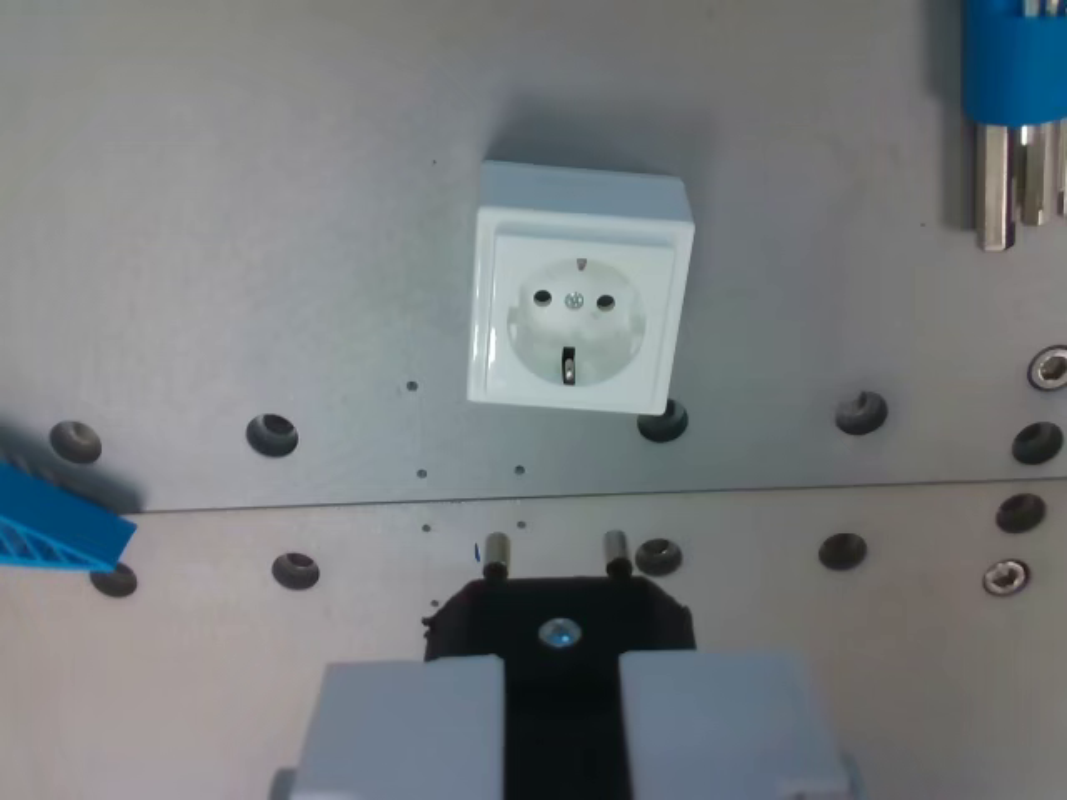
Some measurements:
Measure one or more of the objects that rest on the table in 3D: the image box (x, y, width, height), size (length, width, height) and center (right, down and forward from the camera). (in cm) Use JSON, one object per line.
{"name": "white power socket", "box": [467, 162, 227, 253], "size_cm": [6.1, 5.9, 5.1], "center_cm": [1.2, -3.6, 30.9]}

